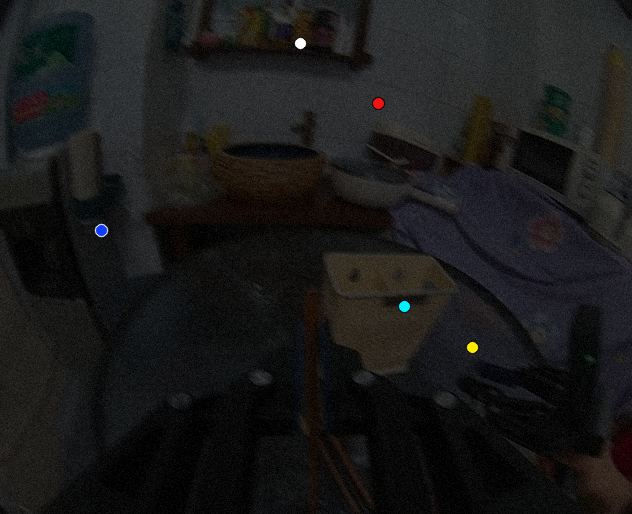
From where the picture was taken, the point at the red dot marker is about 104.5 centimetres away.
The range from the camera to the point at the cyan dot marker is 26.1 centimetres.
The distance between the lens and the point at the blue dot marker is 63.8 centimetres.
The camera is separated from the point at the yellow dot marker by 38.8 centimetres.
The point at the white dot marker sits 78.3 centimetres from the camera.
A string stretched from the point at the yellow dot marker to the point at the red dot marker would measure 108.6 centimetres.
